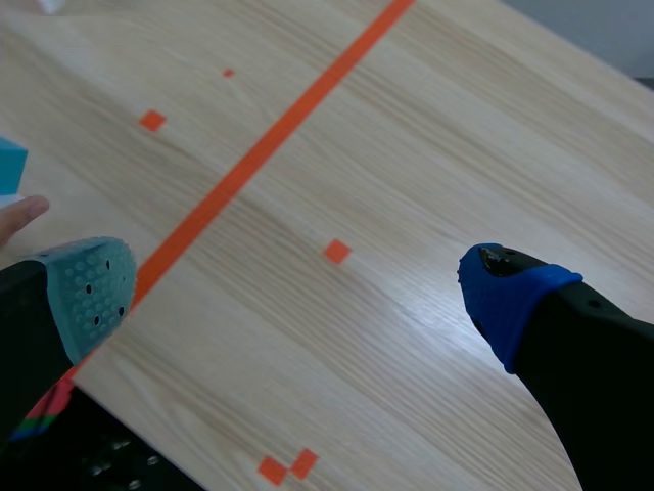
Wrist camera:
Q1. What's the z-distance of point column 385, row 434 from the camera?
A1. The camera is 31.3 cm from point column 385, row 434.

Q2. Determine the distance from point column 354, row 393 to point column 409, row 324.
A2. That's roughly 7.4 cm.

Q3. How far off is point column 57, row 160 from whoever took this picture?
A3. Looks like 35.2 cm.

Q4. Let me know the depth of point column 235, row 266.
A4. 34.1 cm or so.

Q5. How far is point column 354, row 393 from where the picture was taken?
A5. I'd say 31.9 cm.

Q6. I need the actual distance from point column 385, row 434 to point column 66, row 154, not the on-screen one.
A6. That's roughly 36.5 cm.

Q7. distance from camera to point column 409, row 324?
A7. Estimated at 34.3 cm.

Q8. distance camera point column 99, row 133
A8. Around 36.5 cm.

